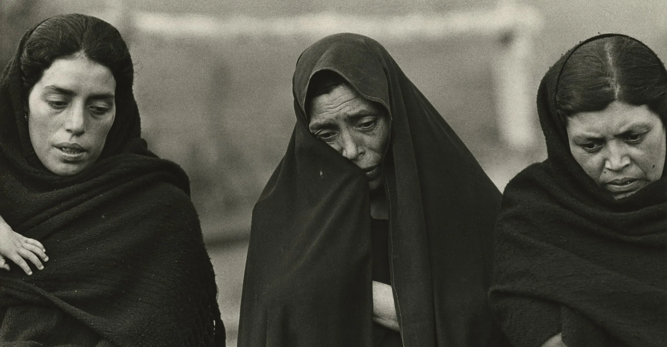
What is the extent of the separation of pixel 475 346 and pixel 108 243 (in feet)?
4.25

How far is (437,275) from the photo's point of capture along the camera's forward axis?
19.6ft

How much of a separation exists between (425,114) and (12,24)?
679 cm

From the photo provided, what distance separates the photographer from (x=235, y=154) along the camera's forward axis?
54.9 ft

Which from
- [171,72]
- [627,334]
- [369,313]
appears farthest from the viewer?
[171,72]

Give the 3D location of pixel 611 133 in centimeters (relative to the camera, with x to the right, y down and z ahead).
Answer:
(81, -12, 532)

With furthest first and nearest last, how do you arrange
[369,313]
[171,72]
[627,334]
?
[171,72] > [369,313] > [627,334]

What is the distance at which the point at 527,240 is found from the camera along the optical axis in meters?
5.50

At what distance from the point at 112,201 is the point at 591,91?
184cm

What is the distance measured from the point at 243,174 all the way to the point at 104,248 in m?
10.6

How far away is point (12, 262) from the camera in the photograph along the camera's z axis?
6.07 meters

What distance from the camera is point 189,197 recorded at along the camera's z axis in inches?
265

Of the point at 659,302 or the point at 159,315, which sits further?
the point at 159,315

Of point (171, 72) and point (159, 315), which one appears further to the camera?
point (171, 72)

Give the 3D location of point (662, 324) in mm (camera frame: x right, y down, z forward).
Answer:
(926, 425, 5117)

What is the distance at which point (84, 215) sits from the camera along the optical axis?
6211mm

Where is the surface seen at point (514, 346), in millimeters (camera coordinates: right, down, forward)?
(545, 523, 5477)

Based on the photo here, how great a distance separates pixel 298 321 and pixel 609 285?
46.8 inches

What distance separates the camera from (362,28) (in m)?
16.4

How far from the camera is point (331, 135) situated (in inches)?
251

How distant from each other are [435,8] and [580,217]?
1154 cm

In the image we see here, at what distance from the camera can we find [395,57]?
16531 mm

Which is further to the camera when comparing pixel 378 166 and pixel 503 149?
pixel 503 149
